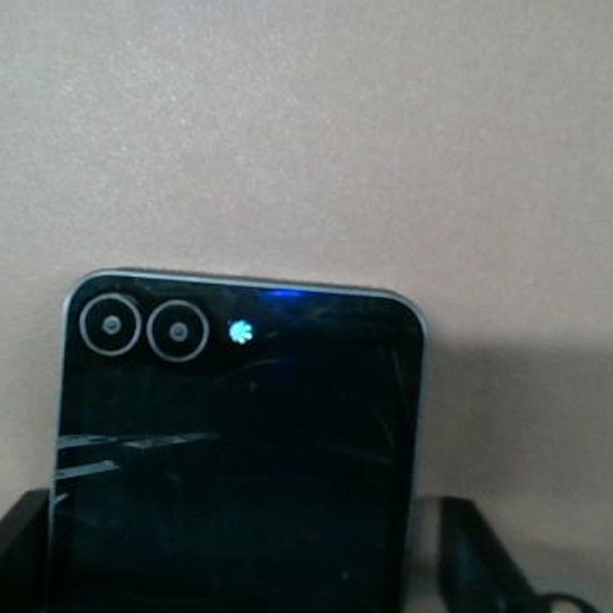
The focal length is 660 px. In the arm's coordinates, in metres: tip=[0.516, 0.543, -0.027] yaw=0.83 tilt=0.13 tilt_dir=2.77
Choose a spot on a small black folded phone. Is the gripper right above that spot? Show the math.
Small black folded phone: at (235, 459)
Spot straight below the gripper: (256, 511)
Gap right in the picture ~ -0.001 m
Gap up in the picture ~ 0.022 m
Picture right, in the arm's axes = (cos(yaw), sin(yaw)) = (cos(0.83), sin(0.83)) = (0.675, 0.738)
Picture up, in the arm's axes = (-sin(yaw), cos(yaw)) = (-0.738, 0.675)
Move = gap right * picture right + gap up * picture up = -0.001 * (0.675, 0.738) + 0.022 * (-0.738, 0.675) = (-0.017, 0.014) m
Target = tip + move = (0.516, 0.543) + (-0.017, 0.014) = (0.499, 0.557) m
Distance to move = sqrt((-0.017)**2 + 0.014**2) = 0.022 m
Lined up (within 0.02 m)? 0.022 >= 0.02, so no
